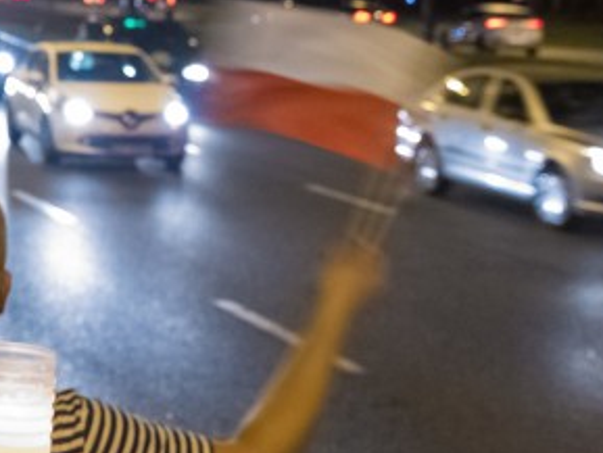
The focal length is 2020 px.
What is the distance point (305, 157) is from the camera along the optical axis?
91.5ft

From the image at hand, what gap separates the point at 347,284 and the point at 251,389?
786 cm

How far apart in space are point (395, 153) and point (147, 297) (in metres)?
10.5

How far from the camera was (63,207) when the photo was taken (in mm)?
20662

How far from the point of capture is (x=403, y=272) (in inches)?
641

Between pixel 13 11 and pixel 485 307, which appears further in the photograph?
pixel 13 11

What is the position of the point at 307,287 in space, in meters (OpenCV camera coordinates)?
(0.05, 0.46, 15.62)

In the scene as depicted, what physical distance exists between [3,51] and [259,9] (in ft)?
107

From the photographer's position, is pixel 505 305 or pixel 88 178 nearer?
pixel 505 305

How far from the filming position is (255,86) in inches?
207

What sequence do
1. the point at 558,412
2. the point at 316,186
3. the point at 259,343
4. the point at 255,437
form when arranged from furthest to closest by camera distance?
the point at 316,186
the point at 259,343
the point at 558,412
the point at 255,437

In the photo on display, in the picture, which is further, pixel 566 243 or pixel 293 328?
pixel 566 243

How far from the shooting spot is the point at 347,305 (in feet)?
11.1

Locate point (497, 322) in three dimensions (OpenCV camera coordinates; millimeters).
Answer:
(1308, 645, 13791)

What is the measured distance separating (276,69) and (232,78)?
0.50 m

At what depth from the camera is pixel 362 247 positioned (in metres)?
3.49

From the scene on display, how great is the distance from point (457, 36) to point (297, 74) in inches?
2034

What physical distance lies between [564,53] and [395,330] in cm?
4600

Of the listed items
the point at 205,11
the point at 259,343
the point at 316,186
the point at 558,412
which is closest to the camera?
the point at 205,11

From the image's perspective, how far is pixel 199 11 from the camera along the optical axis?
5.88 m

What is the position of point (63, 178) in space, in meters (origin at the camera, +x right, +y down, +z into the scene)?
(-2.82, -0.57, 23.93)

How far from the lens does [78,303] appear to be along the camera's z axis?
46.7ft

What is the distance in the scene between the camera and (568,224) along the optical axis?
19.7 meters
